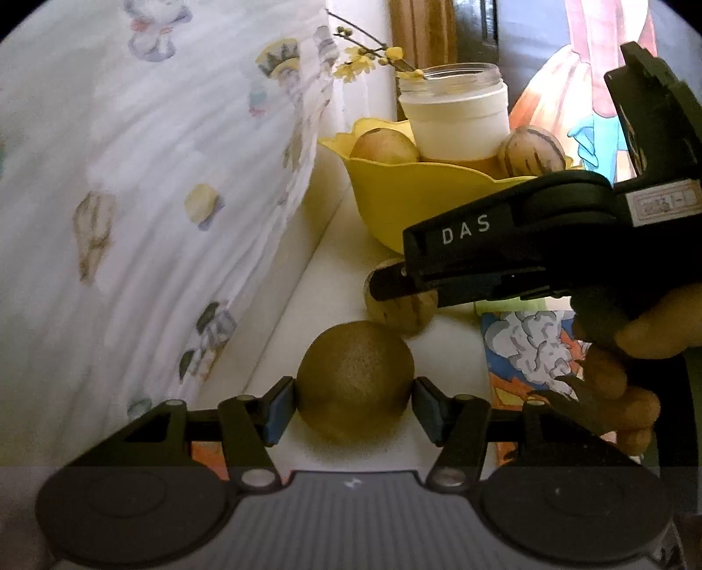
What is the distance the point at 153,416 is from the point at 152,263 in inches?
1.82

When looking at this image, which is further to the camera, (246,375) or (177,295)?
(246,375)

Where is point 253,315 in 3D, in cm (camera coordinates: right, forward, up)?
(-5.9, 18.7, -0.6)

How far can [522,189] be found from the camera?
88 mm

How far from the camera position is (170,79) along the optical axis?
0.076 metres

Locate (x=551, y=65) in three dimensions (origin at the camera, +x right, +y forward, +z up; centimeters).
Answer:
(35.9, 39.0, 43.7)

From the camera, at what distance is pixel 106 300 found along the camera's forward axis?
0.066 m

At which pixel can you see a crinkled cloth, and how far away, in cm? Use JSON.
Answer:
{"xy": [145, 211], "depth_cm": 7.9}

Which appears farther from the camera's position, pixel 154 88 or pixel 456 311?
pixel 456 311

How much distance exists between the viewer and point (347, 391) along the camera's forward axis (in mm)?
124

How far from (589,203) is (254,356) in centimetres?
18.2

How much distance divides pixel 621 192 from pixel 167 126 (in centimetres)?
14.7

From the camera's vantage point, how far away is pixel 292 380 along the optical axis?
0.135m

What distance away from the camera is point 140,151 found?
0.236 ft

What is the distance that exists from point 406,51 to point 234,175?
0.308m

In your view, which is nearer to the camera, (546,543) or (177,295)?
(546,543)

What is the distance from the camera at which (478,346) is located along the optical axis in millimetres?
195

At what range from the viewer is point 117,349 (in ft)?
0.232
